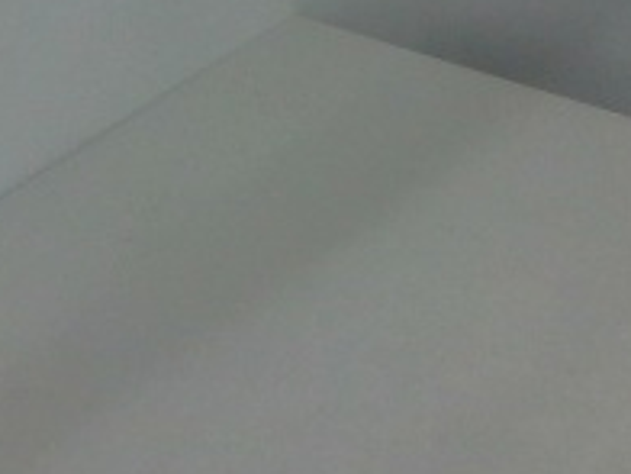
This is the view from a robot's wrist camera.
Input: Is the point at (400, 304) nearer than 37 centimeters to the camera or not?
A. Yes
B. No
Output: B
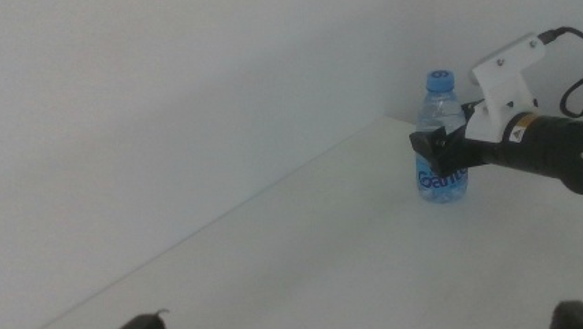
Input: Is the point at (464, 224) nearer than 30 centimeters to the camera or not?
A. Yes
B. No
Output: B
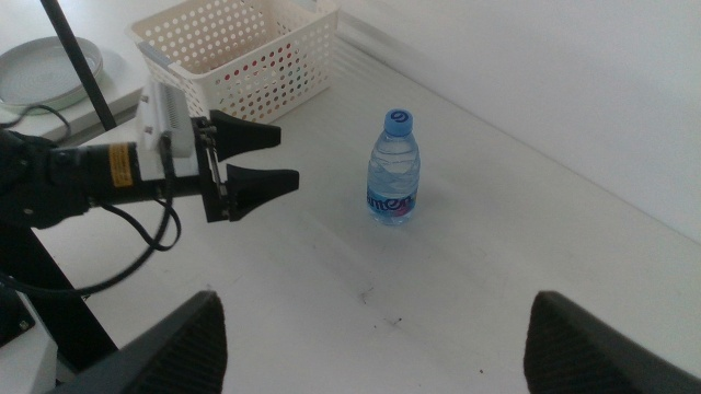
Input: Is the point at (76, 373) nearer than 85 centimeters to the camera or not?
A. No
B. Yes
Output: B
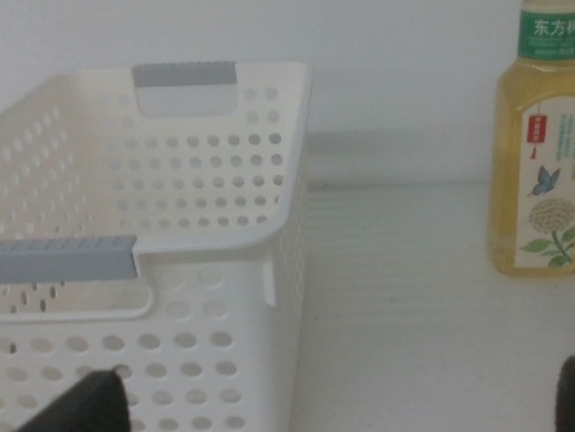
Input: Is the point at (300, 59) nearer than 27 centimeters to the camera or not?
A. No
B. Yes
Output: A
